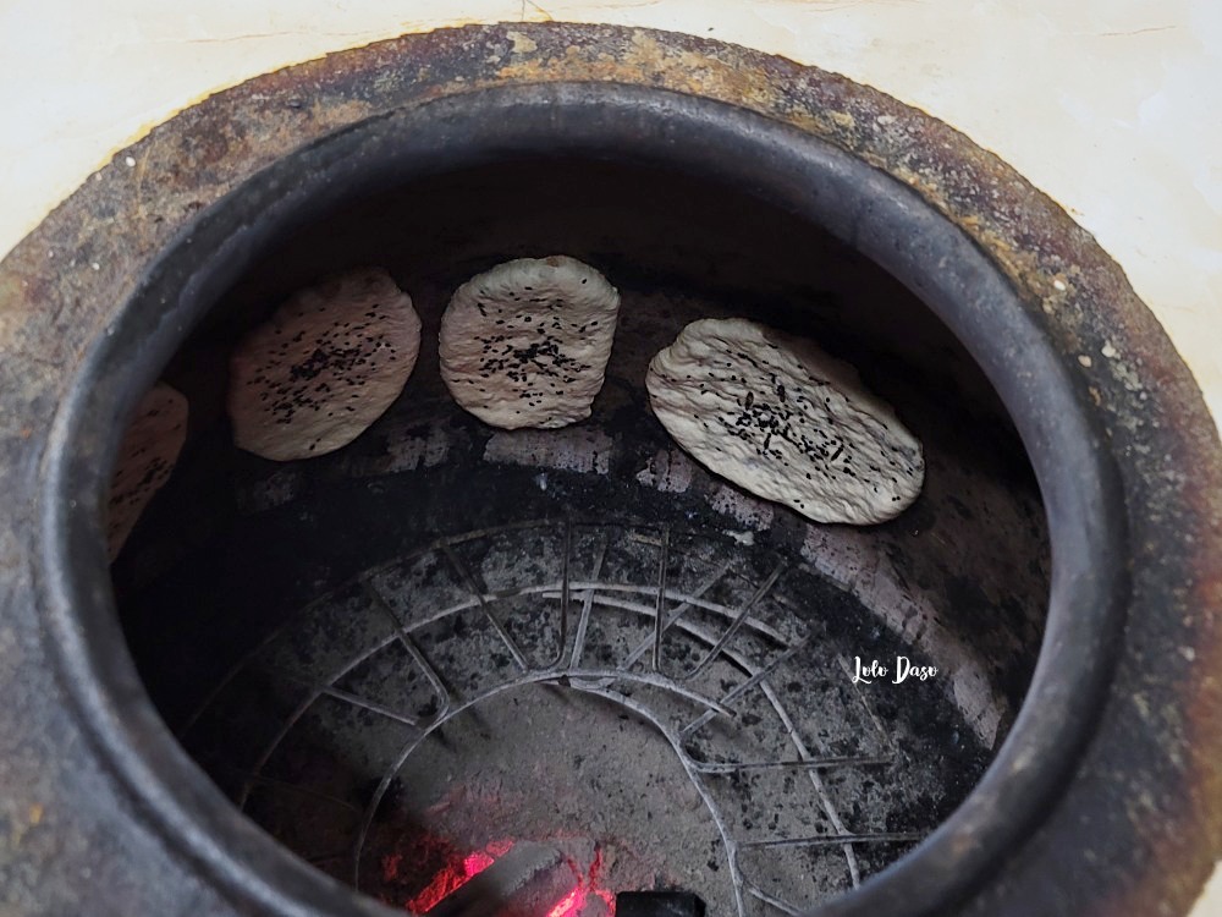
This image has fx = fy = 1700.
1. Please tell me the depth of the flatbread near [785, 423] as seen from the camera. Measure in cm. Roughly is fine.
Roughly 122 cm
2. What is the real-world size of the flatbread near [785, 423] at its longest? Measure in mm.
Roughly 210 mm
